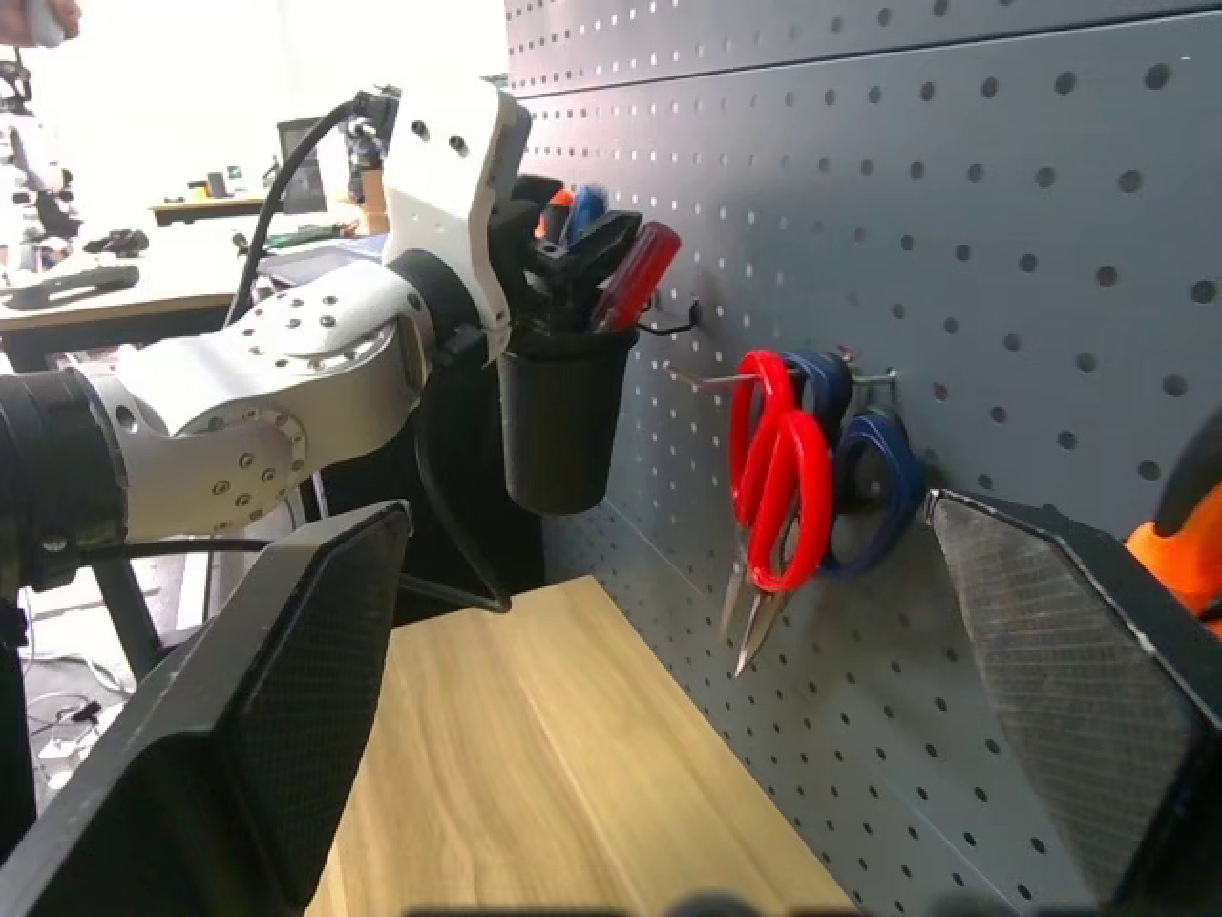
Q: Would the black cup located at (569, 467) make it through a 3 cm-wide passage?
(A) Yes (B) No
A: (B)
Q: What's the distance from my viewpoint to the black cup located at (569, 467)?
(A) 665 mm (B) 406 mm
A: (B)
